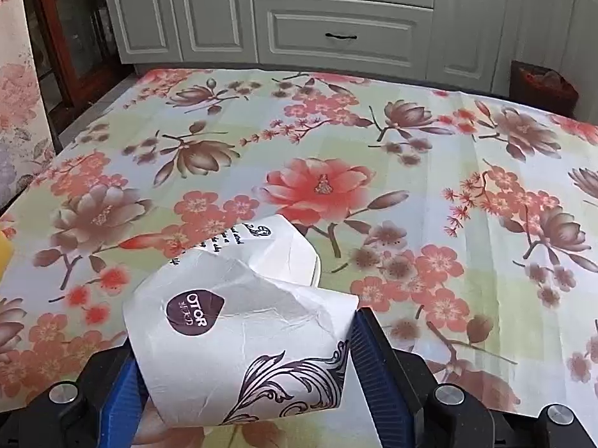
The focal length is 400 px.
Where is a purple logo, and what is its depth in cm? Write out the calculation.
Location: (194, 311)
Edges: (170, 299), (215, 322)
Apparent span = √((215 - 170)² + (322 - 299)²) = 51 px
Actual span ≈ 1.3 cm
Depth = focal length · actual span / apparent span = 400 · 1.3 / 51 = 10.2 cm
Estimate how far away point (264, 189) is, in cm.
28.4
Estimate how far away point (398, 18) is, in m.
1.321
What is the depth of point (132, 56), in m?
1.840
